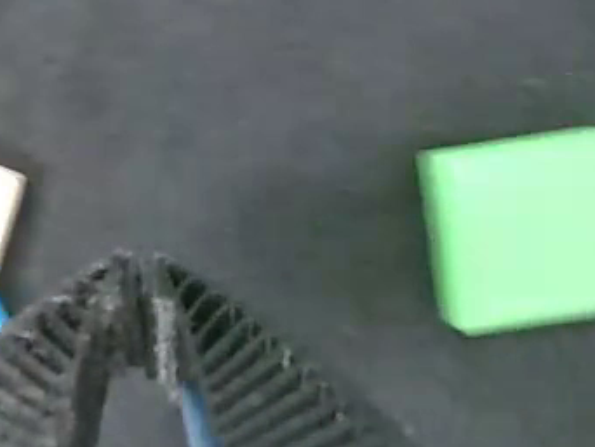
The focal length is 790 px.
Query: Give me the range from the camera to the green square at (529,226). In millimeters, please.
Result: Looks like 159mm.
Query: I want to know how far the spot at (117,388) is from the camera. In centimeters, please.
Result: 15.7cm from the camera.
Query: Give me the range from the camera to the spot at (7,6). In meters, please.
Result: Looks like 0.142m.
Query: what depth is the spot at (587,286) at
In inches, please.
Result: 6.4in or so.
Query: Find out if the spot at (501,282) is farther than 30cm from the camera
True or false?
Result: False.
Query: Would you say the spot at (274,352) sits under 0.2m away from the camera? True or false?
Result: True.
